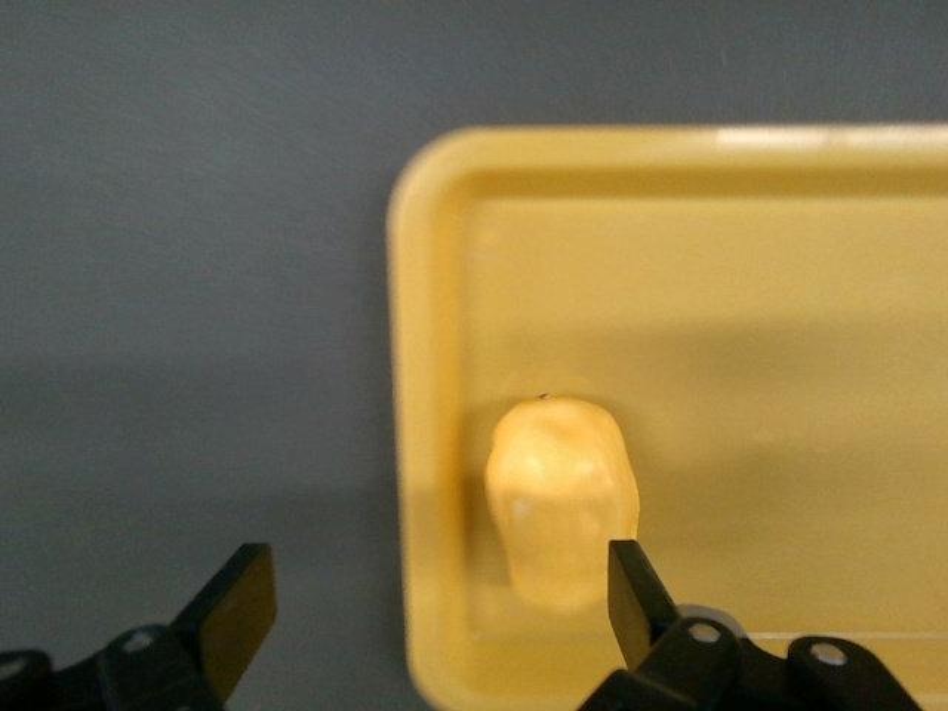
deeper object, the potato seen at 562,496 vs the tray seen at 742,295 = tray
